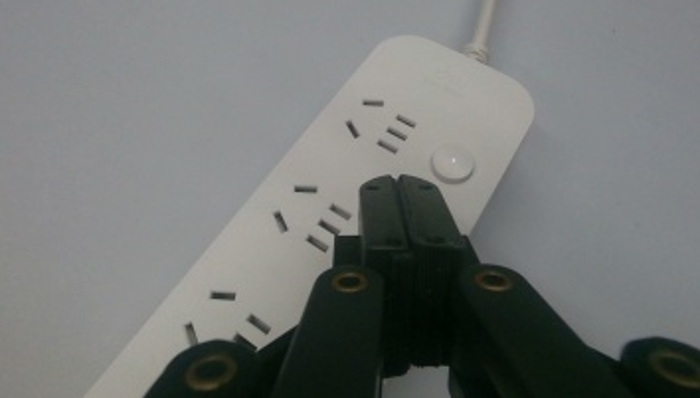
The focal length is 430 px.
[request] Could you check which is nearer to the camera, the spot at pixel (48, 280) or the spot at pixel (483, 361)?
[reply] spot at pixel (483, 361)
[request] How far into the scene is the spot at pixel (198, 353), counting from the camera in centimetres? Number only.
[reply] 6.0
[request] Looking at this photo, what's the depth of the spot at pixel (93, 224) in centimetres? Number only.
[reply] 17.2
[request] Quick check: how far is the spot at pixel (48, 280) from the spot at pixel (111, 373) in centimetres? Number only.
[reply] 6.7
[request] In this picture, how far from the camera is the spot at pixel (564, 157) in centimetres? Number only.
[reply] 18.1
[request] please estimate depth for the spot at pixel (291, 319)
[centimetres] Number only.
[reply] 12.5
